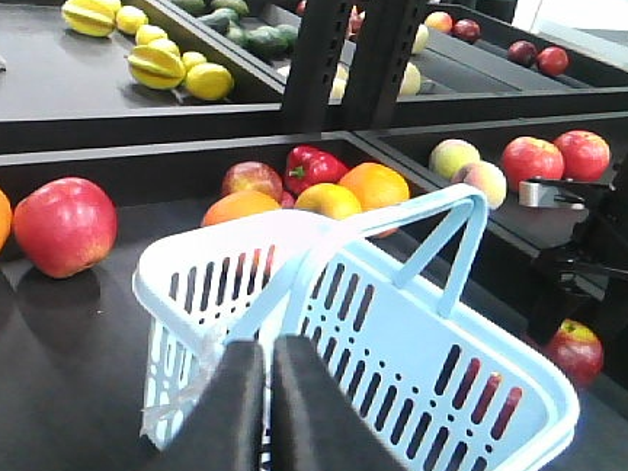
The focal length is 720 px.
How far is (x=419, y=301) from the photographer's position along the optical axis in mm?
552

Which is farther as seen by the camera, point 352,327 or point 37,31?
point 37,31

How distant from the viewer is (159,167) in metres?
0.851

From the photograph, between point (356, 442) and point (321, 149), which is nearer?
point (356, 442)

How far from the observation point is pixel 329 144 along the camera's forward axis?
3.321 ft

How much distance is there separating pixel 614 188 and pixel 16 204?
1.923ft

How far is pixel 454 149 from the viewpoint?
111.7 cm

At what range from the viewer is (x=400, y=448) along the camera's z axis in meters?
0.577

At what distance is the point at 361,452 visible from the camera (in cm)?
8.2

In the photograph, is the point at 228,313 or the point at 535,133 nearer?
the point at 228,313

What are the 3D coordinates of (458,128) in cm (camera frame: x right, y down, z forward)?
(23.4, -17.5, 118.2)

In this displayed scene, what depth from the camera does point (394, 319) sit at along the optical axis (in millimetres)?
566

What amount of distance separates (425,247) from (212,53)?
2.791 ft

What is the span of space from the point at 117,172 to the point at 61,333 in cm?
24.5

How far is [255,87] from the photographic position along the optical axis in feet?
3.874

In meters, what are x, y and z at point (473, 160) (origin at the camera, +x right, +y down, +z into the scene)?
(0.241, -0.115, 1.106)

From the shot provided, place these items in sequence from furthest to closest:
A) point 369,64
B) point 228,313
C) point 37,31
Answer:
1. point 37,31
2. point 369,64
3. point 228,313

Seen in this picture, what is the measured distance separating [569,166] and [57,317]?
919 mm

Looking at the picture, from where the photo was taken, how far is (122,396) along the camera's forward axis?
0.581 m

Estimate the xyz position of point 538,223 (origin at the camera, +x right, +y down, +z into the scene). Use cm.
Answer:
(33.4, -1.9, 110.1)

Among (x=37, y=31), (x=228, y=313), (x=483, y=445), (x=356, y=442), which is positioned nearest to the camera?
(x=356, y=442)

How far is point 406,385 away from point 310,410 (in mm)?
491

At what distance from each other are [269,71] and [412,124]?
0.268 metres
